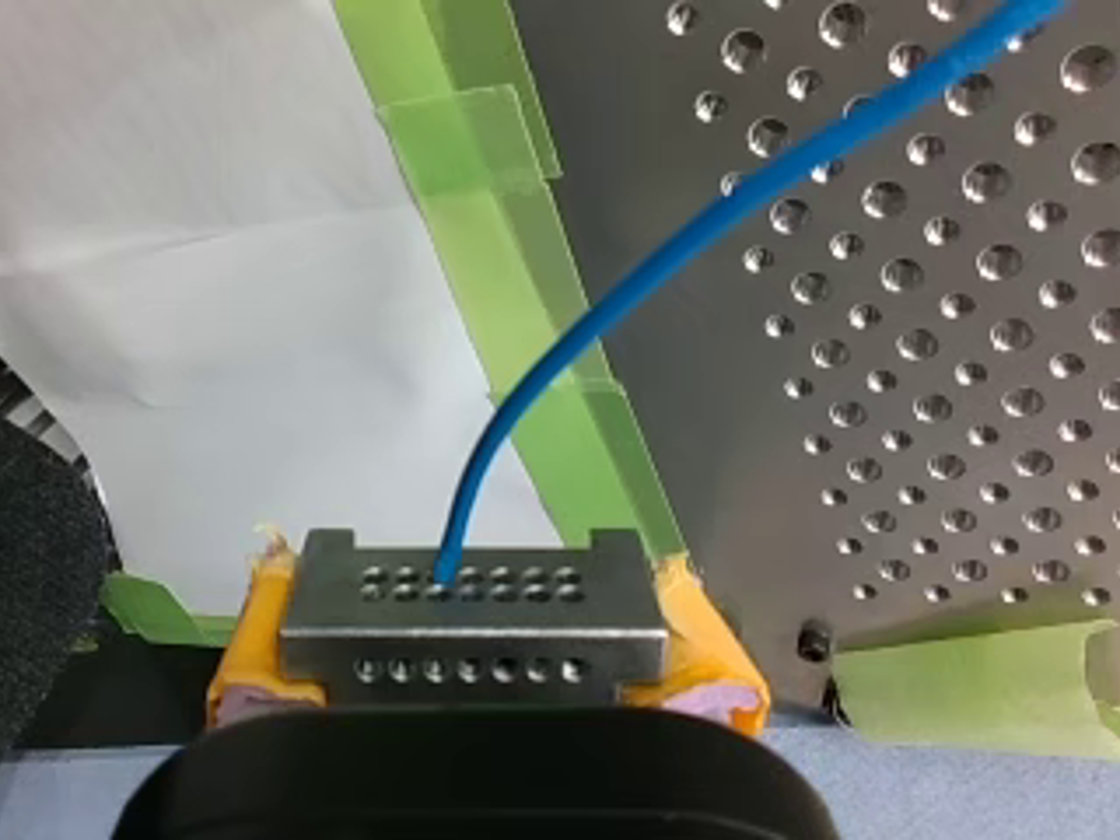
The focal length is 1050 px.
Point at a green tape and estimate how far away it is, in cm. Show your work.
Location: (985, 691)
Edges: (850, 720), (1094, 693)
Apparent size = sqrt((1094 - 850)^2 + (720 - 693)^2) = 245 px
Actual size ≈ 7.7 cm
Distance = focal length * actual size / apparent size = 1050 * 7.7 / 245 = 33.0 cm
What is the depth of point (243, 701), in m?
0.12
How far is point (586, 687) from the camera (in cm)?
11.9
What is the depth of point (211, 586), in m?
0.50
